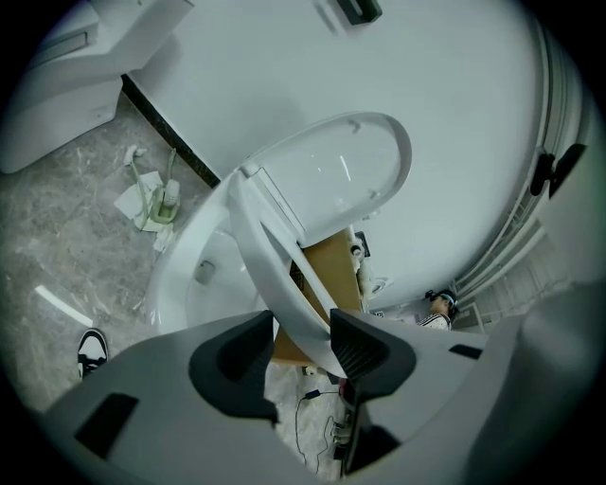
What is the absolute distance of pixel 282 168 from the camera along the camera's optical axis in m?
0.426

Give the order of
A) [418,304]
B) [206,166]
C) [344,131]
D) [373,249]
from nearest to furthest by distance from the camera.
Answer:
[344,131] → [206,166] → [373,249] → [418,304]

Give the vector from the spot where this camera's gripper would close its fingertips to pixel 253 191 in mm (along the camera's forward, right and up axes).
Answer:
(299, -156, 208)

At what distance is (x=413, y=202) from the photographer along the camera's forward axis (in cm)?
77.9

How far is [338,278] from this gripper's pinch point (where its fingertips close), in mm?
413

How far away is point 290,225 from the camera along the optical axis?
539 mm

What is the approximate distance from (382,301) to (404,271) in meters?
1.494

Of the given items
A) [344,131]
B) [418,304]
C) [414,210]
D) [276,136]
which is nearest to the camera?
[344,131]

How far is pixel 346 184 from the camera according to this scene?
0.483 meters

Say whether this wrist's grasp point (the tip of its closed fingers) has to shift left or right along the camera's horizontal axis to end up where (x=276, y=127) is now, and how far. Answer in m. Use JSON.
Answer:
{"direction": "left", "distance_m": 0.124}

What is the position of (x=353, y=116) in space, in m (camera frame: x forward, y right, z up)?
(0.323, 0.150, 0.365)

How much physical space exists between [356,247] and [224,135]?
2.681 ft

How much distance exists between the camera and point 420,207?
31.70 inches

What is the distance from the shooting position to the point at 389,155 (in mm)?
416

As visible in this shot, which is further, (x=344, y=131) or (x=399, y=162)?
(x=399, y=162)

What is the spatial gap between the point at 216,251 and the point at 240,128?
0.565 metres

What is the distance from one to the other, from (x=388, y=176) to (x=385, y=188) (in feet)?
0.161

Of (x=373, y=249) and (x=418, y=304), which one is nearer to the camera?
(x=373, y=249)

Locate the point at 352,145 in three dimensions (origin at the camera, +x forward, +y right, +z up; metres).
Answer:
(0.391, 0.162, 0.310)

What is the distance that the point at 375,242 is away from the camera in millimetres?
1104

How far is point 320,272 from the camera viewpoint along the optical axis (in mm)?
543

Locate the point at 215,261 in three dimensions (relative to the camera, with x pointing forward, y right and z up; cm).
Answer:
(50.3, -33.5, -7.6)

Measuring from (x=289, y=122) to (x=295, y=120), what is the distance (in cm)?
3.0

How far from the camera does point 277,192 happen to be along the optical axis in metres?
0.468

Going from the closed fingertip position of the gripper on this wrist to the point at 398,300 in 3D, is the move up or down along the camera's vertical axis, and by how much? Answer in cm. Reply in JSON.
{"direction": "down", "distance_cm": 124.8}

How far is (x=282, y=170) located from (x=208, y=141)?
0.515 metres

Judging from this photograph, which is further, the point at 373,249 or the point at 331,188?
the point at 373,249
